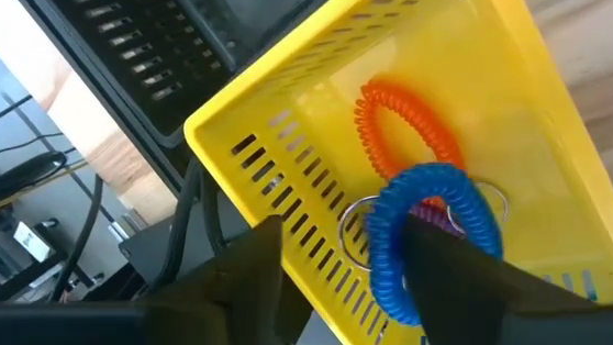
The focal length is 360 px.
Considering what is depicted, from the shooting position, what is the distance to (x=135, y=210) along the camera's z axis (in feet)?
1.028

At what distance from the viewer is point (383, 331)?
0.587 ft

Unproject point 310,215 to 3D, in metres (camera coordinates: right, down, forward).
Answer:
(0.002, 0.021, 0.169)

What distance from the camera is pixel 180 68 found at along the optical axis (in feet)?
0.554

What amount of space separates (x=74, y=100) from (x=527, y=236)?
30.7cm

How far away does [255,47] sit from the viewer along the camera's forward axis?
0.172m

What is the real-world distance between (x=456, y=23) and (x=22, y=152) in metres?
2.718

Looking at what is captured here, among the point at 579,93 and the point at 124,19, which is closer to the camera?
the point at 579,93

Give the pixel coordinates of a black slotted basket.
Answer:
(146, 33)

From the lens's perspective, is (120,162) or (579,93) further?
(120,162)

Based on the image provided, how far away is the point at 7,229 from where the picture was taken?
7.915 ft

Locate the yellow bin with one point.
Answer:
(287,132)

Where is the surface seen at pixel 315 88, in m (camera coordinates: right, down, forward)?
(0.004, -0.039, 0.166)

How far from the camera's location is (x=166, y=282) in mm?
197

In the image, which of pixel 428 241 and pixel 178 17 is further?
pixel 178 17

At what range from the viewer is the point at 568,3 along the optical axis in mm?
111

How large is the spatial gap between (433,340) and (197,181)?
6.24 inches

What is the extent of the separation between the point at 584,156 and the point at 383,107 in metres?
0.084

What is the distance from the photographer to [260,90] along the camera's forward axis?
130 mm
